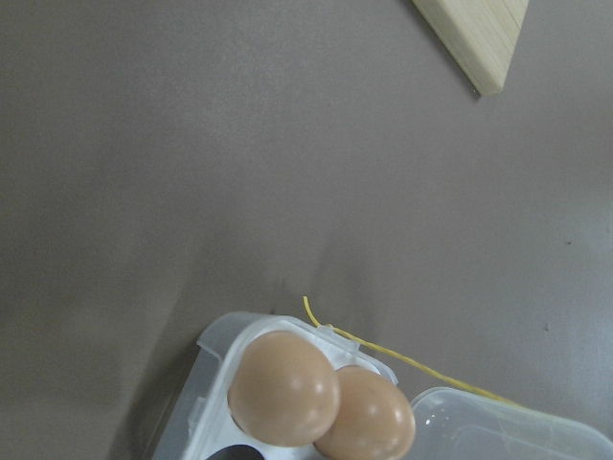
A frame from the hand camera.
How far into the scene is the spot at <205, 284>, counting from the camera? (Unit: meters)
The camera is 0.201 meters from the spot at <205, 284>.
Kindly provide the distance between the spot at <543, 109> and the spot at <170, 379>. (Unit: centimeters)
I'd say 40.6 centimeters.
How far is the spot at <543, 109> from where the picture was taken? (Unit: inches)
16.5 inches.
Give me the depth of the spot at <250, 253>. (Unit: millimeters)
It's about 216 millimeters away.
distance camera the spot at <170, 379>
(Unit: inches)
Estimated at 7.5 inches.
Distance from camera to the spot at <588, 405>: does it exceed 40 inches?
No
